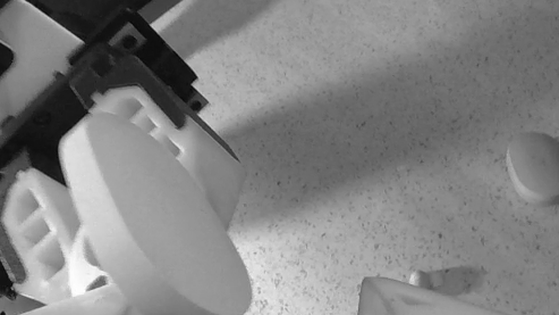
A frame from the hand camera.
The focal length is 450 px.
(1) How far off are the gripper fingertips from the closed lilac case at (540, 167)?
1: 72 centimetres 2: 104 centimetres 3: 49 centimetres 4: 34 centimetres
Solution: 4: 34 centimetres
